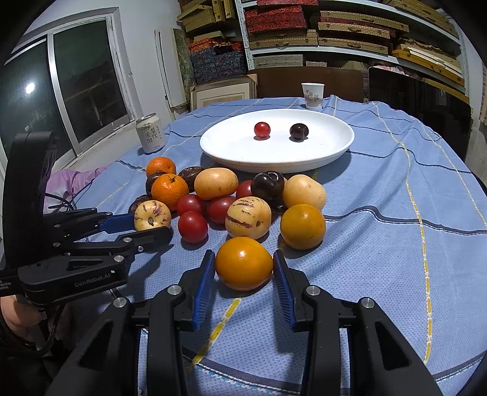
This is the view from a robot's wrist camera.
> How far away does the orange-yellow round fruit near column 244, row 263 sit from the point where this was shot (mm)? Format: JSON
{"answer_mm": 110}
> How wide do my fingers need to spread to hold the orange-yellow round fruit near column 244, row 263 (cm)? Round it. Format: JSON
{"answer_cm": 3}
